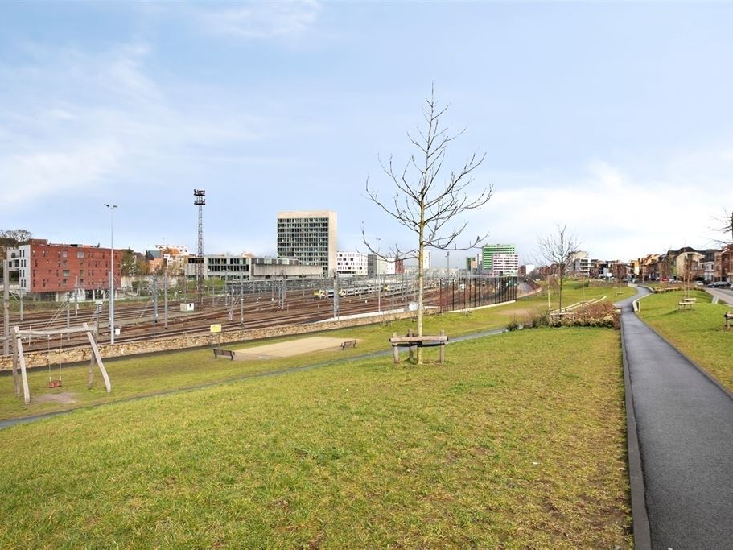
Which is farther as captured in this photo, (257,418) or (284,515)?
(257,418)

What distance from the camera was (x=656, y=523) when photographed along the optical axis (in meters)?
5.35

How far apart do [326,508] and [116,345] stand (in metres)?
33.8

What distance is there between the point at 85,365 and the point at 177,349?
21.5 feet

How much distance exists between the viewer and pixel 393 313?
190 ft

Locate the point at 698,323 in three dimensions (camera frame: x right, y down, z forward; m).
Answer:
(18.95, 2.78, 26.97)

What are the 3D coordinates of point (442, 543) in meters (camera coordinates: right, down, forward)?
(0.77, 2.72, 4.87)

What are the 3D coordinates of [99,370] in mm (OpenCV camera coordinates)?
(-15944, 5702, 29241)

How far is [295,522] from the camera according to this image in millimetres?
5391

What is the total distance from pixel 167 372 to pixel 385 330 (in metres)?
21.2

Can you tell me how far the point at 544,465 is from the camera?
6.80 m

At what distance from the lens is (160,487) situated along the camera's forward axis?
659cm

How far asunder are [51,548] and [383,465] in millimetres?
3956

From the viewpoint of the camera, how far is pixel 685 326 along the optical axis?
2653 cm

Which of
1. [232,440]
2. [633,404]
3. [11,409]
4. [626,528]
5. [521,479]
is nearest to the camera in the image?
[626,528]

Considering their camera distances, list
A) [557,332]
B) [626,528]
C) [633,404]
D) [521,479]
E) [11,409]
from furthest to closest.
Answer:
[557,332] > [11,409] > [633,404] > [521,479] > [626,528]

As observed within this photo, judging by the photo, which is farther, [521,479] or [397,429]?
[397,429]

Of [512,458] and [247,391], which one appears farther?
[247,391]

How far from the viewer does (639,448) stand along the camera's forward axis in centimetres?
760

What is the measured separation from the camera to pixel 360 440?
25.9 ft

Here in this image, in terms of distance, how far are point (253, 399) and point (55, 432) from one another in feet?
14.3

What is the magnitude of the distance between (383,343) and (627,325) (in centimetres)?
1603

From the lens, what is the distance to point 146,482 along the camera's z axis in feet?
22.3
